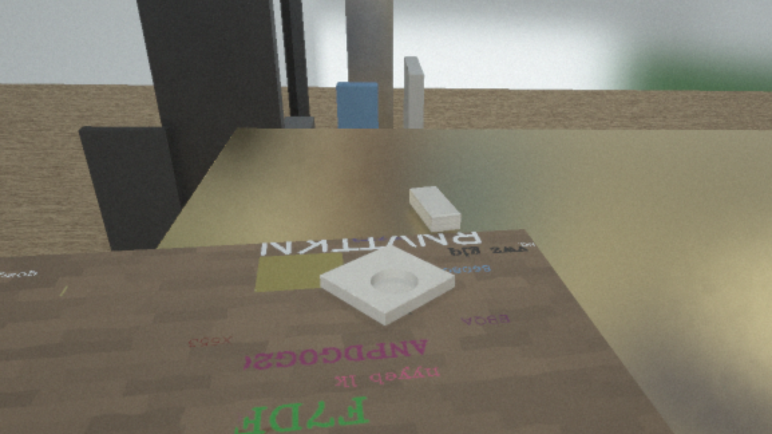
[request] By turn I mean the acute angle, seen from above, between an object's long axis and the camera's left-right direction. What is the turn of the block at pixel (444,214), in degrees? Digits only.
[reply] 75
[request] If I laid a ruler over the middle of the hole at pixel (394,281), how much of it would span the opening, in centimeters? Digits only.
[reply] 3.0
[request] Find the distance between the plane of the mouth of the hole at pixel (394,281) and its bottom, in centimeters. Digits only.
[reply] 0.7
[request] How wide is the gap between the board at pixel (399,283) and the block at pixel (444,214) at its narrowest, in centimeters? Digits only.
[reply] 4.7
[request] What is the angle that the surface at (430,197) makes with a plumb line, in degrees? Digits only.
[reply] 89
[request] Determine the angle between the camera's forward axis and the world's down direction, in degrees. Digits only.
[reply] 65
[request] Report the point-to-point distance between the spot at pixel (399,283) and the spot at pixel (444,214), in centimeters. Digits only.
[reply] 8.9
